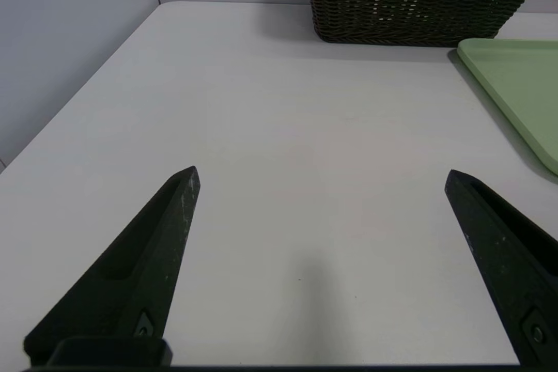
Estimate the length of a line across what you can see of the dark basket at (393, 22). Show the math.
Real size ≈ 23.6 cm
Edge pixels: (314, 23), (504, 23)
Size in pixels = 504 − 314 = 190 px
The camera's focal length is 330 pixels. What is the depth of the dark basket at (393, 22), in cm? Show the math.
Distance = focal length × real size ÷ size in pixels = 330 × 23.6 ÷ 190 = 41.0 cm
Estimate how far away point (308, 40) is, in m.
0.440
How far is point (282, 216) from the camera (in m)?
0.227
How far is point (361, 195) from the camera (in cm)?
24.1
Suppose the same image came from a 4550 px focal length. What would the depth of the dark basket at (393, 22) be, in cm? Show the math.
Distance = focal length × real size ÷ size in pixels = 4550 × 23.6 ÷ 190 = 565.2 cm
